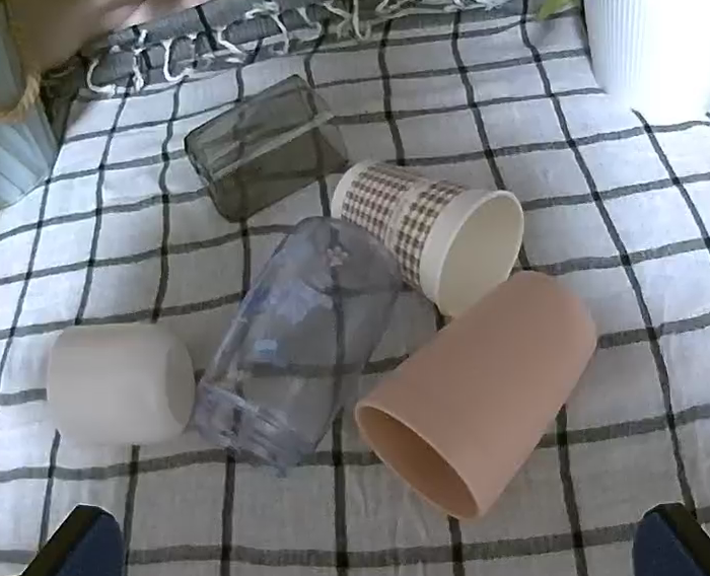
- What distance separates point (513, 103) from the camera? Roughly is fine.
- Approximately 44 cm.
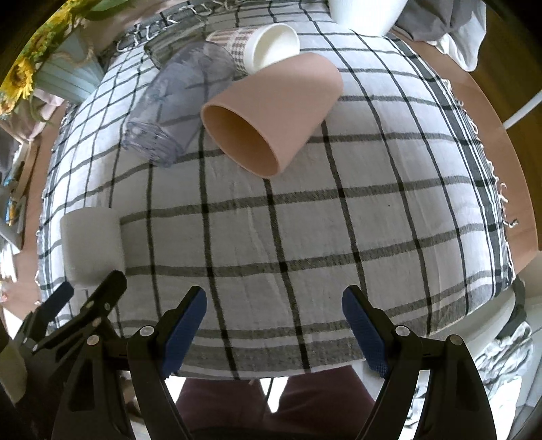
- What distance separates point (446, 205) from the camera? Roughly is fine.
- Approximately 15 cm.
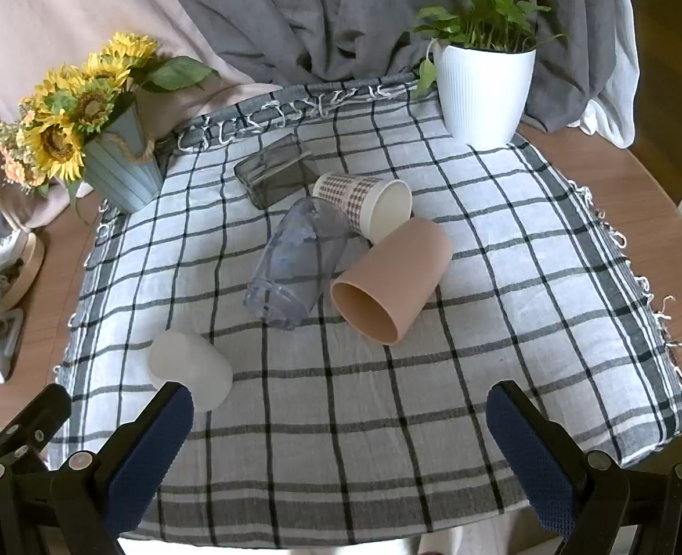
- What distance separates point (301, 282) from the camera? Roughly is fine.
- Approximately 31 cm.
